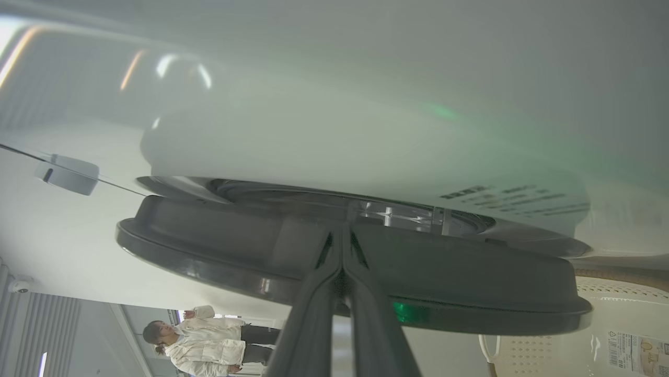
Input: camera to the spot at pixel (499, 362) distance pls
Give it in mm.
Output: It's 434 mm away.
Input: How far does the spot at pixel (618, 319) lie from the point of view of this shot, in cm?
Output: Approximately 37.3 cm.
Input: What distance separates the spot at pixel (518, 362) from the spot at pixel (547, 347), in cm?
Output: Straight line: 7.2 cm.
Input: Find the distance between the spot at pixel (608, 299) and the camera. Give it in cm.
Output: The spot at pixel (608, 299) sits about 38.8 cm away.
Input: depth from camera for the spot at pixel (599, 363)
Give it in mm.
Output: Around 386 mm.
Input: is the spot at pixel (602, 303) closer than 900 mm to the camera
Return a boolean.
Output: true
